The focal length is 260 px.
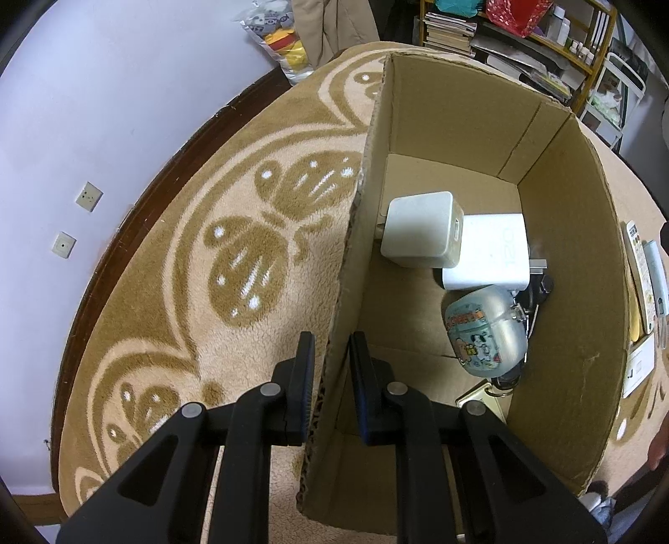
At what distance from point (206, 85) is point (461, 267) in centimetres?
109.1

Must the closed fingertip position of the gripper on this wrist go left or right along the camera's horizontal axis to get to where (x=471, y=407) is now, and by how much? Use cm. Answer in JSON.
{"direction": "right", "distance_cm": 4.4}

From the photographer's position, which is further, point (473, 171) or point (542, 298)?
point (473, 171)

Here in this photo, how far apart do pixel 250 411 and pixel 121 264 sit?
114.7cm

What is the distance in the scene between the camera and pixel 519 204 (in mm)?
185

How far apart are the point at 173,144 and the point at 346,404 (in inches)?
42.28

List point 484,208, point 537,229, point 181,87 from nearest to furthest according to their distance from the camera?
1. point 537,229
2. point 484,208
3. point 181,87

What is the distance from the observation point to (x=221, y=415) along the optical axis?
6.8cm

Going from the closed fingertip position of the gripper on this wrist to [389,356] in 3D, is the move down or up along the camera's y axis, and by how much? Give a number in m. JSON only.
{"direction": "down", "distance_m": 0.022}

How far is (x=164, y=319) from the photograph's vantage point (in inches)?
8.46

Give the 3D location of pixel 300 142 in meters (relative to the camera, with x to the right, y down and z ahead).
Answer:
(-0.034, -0.144, 0.256)

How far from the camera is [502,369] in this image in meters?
0.118

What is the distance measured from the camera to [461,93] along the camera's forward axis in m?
0.127

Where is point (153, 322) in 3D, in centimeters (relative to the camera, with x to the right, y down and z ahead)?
(-18.2, 5.0, 21.6)

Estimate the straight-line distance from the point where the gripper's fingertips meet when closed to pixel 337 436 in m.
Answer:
0.077

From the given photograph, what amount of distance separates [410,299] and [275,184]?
0.548 ft

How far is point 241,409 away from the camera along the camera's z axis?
66mm

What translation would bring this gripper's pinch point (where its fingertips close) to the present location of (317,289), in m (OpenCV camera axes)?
(-0.010, -0.022, 0.069)

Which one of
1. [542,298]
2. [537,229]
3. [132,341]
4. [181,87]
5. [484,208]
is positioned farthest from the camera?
[181,87]

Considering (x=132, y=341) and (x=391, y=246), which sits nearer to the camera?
(x=391, y=246)

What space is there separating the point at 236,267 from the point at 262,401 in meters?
0.167

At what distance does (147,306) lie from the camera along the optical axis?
0.732 ft

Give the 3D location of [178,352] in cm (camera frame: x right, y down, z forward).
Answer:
(-14.1, 7.3, 20.2)

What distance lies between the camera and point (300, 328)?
19.2cm

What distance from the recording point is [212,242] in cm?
23.2

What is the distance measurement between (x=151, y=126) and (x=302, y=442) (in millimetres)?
1057

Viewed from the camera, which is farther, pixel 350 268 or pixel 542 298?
pixel 542 298
